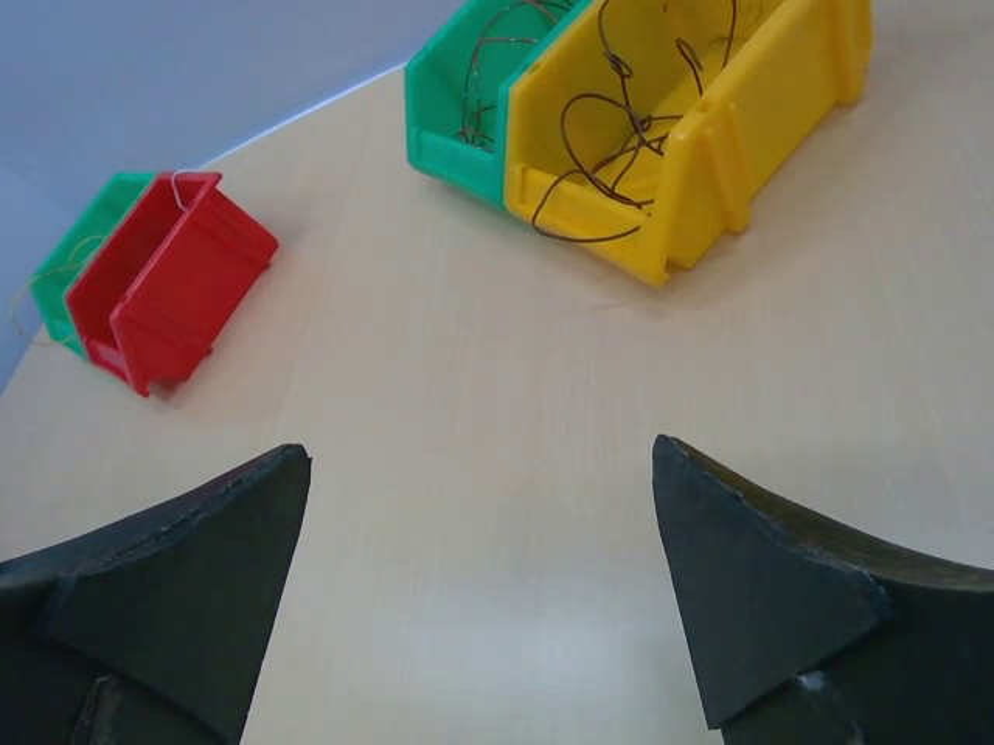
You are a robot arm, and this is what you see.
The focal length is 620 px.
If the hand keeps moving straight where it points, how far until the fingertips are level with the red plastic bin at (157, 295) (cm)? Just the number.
26.1

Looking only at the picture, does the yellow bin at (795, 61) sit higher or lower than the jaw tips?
higher

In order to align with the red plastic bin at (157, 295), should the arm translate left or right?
left

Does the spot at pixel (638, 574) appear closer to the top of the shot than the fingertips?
no

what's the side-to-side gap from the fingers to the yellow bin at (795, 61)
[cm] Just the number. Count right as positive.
13.8

